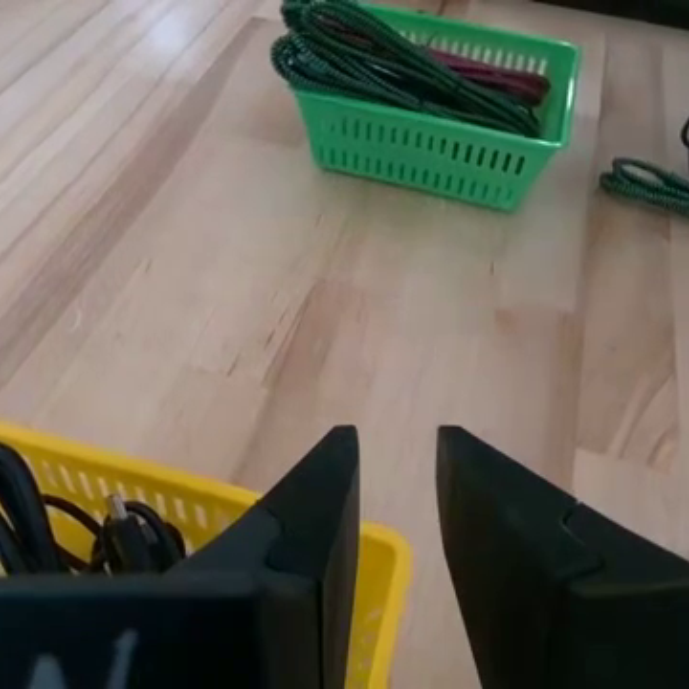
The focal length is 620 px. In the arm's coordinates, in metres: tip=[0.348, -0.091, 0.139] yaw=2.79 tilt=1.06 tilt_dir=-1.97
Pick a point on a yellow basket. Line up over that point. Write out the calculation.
Yellow basket: pixel (83, 471)
Going straight down, the gripper lands at: (338, 668)
Error right in the image ≈ -0.089 m
Error up in the image ≈ 0.044 m
Image right, in the arm's axes = (cos(yaw), sin(yaw)) = (cos(2.79), sin(2.79)) = (-0.939, 0.344)
Image up, in the arm's axes = (-sin(yaw), cos(yaw)) = (-0.344, -0.939)
Move = error right × image right + error up × image up = -0.089 × (-0.939, 0.344) + 0.044 × (-0.344, -0.939) = (0.068, -0.072) m
New position = tip + move = (0.348, -0.091) + (0.068, -0.072) = (0.416, -0.163) m
Length of the move = √(0.068² + (-0.072)²) = 0.099 m
Lined up before the move (within 0.02 m)? 0.099 ≥ 0.02, so no
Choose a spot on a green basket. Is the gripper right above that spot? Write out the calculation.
Green basket: pixel (475, 163)
Going straight down, the gripper lands at: (338, 668)
Error right in the image ≈ 0.068 m
Error up in the image ≈ 0.243 m
Image right, in the arm's axes = (cos(yaw), sin(yaw)) = (cos(2.79), sin(2.79)) = (-0.939, 0.344)
Image up, in the arm's axes = (-sin(yaw), cos(yaw)) = (-0.344, -0.939)
Move = error right × image right + error up × image up = 0.068 × (-0.939, 0.344) + 0.243 × (-0.344, -0.939) = (-0.147, -0.205) m
New position = tip + move = (0.348, -0.091) + (-0.147, -0.205) = (0.201, -0.296) m
Length of the move = √((-0.147)² + (-0.205)²) = 0.252 m
Lined up (within 0.02 m)? 0.252 ≥ 0.02, so no
